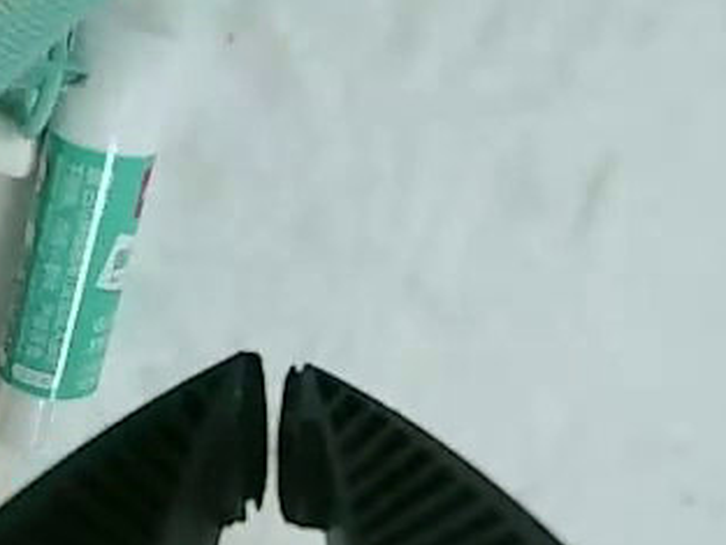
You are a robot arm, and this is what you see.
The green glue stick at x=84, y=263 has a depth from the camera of 178 mm.
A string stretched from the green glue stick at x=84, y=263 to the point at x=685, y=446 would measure 128 mm.
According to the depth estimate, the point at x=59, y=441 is 207 mm from the camera.
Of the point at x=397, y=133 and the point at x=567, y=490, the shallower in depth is the point at x=397, y=133.
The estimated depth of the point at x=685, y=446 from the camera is 221 mm.
